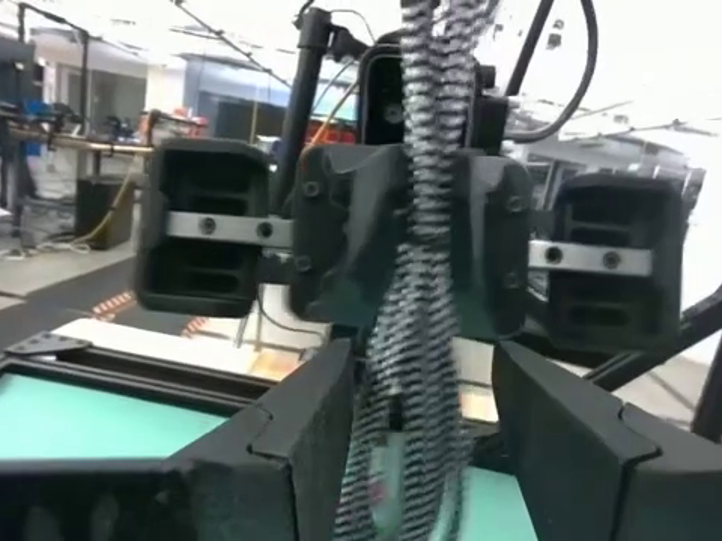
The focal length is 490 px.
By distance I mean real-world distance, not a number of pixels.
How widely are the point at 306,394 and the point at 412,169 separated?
0.05 meters

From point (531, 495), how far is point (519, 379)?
0.02 m

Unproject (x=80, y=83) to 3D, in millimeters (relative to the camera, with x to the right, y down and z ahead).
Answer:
(-2592, -1732, 4596)

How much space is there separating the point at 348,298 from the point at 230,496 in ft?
0.28

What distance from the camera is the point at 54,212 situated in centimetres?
398.3

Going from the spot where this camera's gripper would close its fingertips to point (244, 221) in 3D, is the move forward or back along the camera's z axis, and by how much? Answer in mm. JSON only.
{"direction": "forward", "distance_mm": 67}

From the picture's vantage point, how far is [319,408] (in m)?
0.07

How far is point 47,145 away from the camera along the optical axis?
389.3 cm

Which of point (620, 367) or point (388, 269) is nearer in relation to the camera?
point (388, 269)

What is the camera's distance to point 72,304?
2.83 m

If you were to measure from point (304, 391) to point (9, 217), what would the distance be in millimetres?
4534

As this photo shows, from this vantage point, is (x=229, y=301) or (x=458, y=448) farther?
(x=229, y=301)

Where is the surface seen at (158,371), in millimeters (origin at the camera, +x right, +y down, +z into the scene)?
(-228, 115, 557)

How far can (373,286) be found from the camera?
12.1 cm

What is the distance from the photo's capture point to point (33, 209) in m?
3.89

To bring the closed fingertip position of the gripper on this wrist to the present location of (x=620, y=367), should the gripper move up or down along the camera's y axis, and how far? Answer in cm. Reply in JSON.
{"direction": "down", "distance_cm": 7.5}

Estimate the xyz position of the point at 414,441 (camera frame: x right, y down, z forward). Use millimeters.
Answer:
(13, 40, 114)

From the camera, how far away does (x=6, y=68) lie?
12.416ft

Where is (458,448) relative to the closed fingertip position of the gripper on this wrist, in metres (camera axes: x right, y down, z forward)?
(0.008, 0.022, 0.005)

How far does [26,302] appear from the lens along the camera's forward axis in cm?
272.7

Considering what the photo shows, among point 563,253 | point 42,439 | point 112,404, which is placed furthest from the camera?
point 112,404

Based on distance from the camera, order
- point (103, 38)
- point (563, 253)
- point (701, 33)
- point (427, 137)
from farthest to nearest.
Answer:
point (103, 38) → point (701, 33) → point (563, 253) → point (427, 137)

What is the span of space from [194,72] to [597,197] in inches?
199.48

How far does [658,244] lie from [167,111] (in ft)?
16.79

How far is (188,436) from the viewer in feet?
1.52

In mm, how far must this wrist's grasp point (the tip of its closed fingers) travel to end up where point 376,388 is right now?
17

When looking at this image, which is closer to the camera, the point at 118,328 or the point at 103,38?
the point at 118,328
